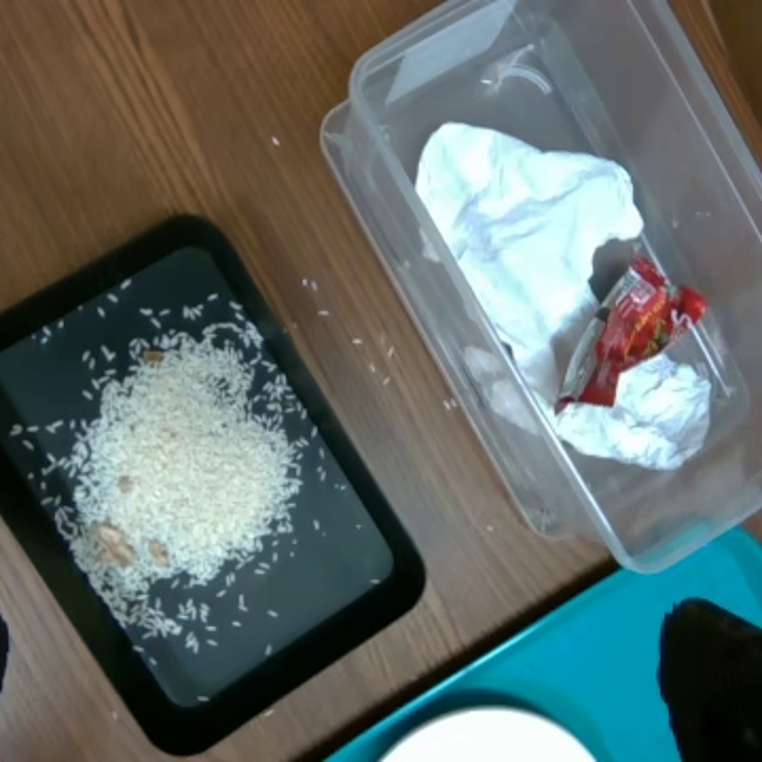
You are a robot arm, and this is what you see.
Question: In which lateral direction, left or right, does the black tray near column 7, row 373 sit relative to the gripper?
Answer: left

Question: Tool tip moves 20 cm along its heading. Still short of the black tray near column 7, row 373 afterwards? (yes/no)
Answer: yes

